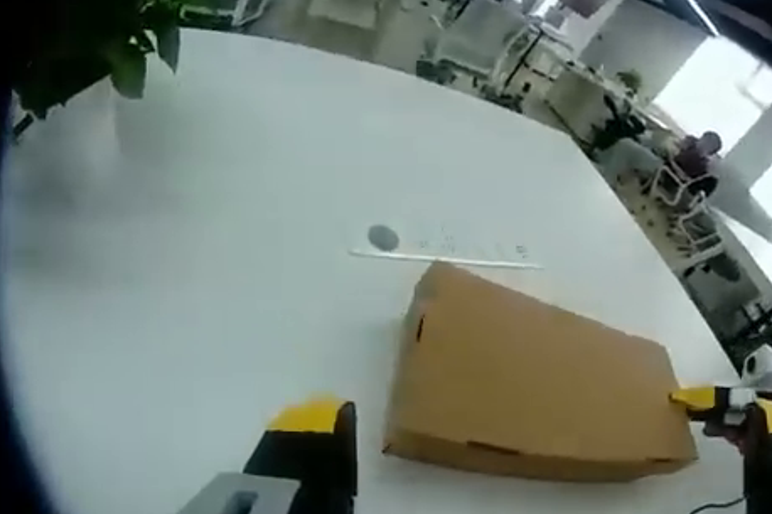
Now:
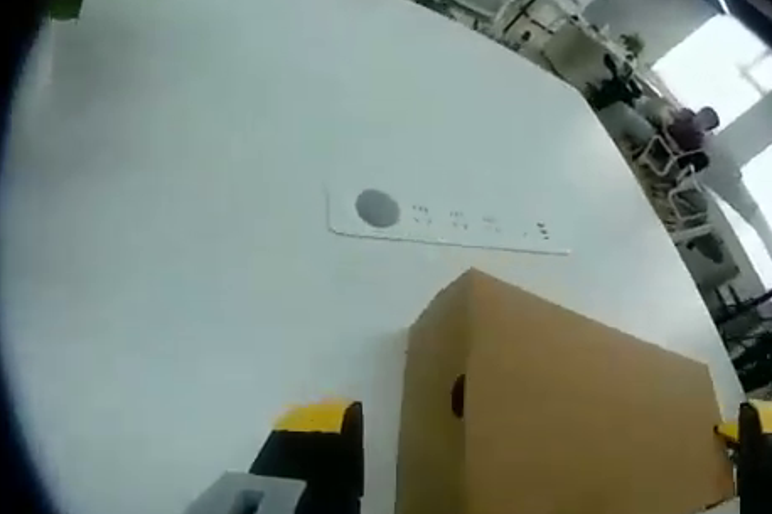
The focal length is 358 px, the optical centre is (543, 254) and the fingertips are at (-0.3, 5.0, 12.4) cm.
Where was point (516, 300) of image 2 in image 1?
[474, 281]
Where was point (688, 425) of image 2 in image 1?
[641, 392]
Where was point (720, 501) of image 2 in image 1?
[678, 460]
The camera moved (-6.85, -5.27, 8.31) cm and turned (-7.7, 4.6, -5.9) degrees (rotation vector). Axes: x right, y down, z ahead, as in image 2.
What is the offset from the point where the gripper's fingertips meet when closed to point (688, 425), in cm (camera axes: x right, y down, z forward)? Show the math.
Match in image 1: (641, 392)
Lens distortion: too large to triangulate
Depth by eye: about 26.4 cm
Right of the camera: about 12.4 cm
Down from the camera: about 14.7 cm
From the fingertips = (right, down, depth) - fingertips = (12.4, 14.7, 26.4) - (-0.3, 5.0, 12.4) = (12.7, 9.7, 14.0) cm
Would the fingertips close on that exact spot? no
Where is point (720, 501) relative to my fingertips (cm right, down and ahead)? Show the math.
Match in image 1: (678, 460)
Lens distortion: too large to triangulate
Depth by eye: about 23.6 cm
Right of the camera: about 15.9 cm
Down from the camera: about 22.2 cm
From the fingertips = (right, down, depth) - fingertips = (15.9, 22.2, 23.6) - (-0.3, 5.0, 12.4) = (16.2, 17.2, 11.2) cm
Would the fingertips close on that exact spot? no
